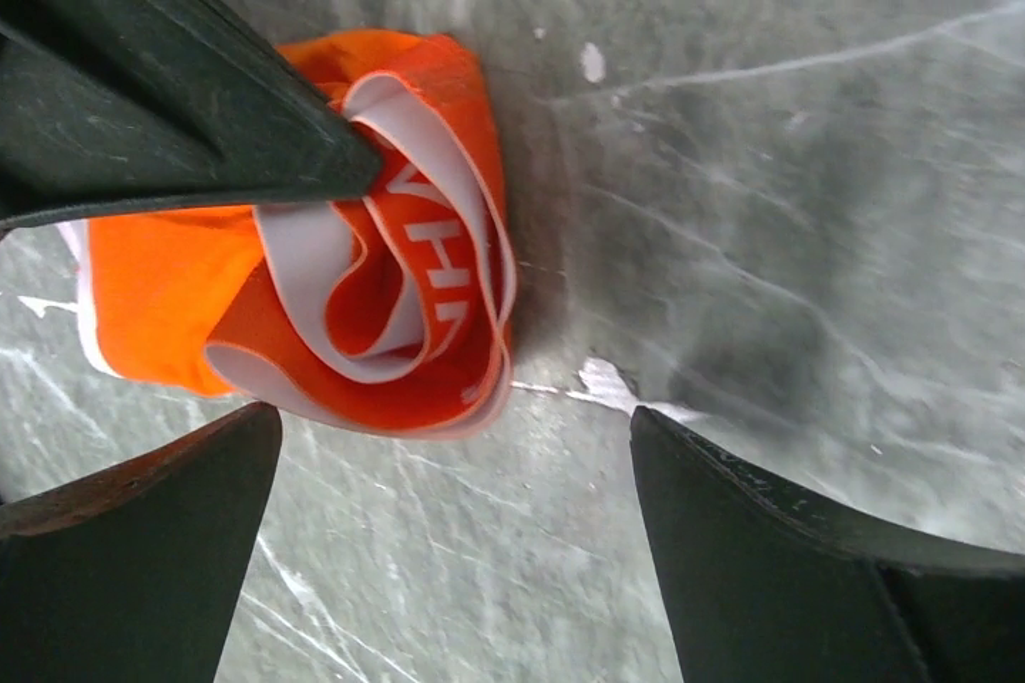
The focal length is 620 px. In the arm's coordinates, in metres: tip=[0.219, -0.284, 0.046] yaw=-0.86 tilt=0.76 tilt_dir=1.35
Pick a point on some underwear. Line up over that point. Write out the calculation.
Underwear: at (326, 306)
Where the gripper would land: (453, 417)
Error right in the picture ≈ -0.029 m
Error up in the picture ≈ 0.026 m
Picture right, in the arm's axes = (cos(yaw), sin(yaw)) = (cos(-0.86), sin(-0.86)) = (0.652, -0.758)
Picture up, in the arm's axes = (-sin(yaw), cos(yaw)) = (0.758, 0.652)
Move = error right · picture right + error up · picture up = -0.029 · (0.652, -0.758) + 0.026 · (0.758, 0.652) = (0.001, 0.039) m
Goal = tip + move = (0.219, -0.284) + (0.001, 0.039) = (0.220, -0.245) m
Length of the move = √(0.001² + 0.039²) = 0.039 m
Lined up to begin with (within 0.02 m)? 0.039 ≥ 0.02, so no
